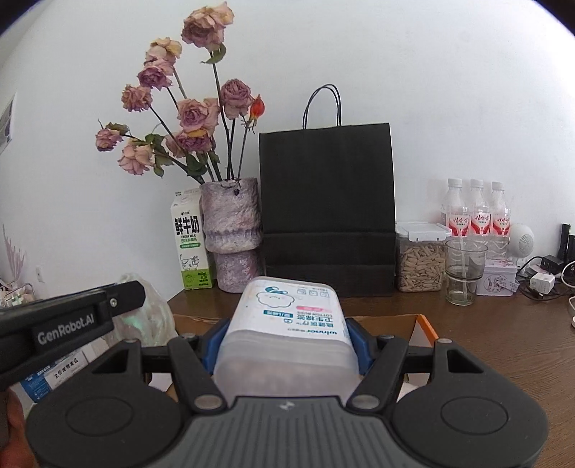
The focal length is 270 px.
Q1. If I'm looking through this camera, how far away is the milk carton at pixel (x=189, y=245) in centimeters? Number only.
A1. 58.6

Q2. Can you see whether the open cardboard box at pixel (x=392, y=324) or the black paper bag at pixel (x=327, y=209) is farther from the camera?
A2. black paper bag

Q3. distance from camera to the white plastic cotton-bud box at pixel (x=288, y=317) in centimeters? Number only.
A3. 11.3

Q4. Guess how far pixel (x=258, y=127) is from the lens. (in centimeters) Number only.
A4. 55.9

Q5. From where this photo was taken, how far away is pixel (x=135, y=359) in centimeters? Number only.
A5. 7.1

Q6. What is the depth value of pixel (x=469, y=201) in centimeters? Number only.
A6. 47.8

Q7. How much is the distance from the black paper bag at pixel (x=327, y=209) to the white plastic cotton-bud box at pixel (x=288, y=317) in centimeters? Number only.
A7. 39.7

